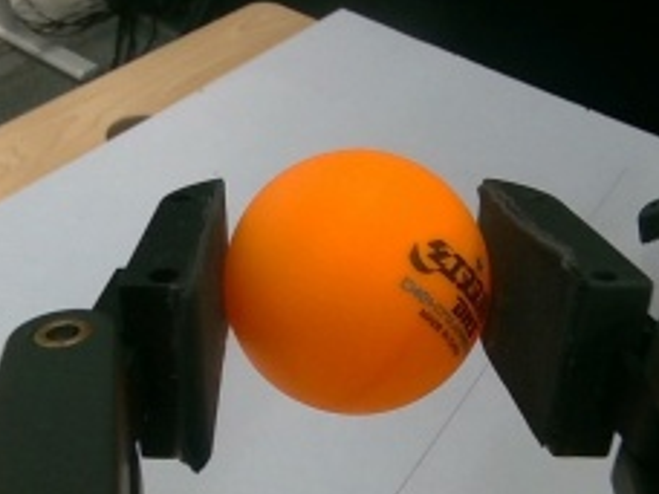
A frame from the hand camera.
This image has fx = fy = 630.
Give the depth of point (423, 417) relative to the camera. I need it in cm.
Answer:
It's roughly 31.0 cm from the lens.
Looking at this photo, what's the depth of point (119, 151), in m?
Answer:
It's 0.445 m away.
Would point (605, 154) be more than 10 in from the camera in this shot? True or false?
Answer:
True
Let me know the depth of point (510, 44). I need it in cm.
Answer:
It's roughly 119.9 cm from the lens.
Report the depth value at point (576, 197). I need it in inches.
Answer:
Estimated at 17.7 in.
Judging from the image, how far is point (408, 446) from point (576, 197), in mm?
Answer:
It comes to 242 mm.
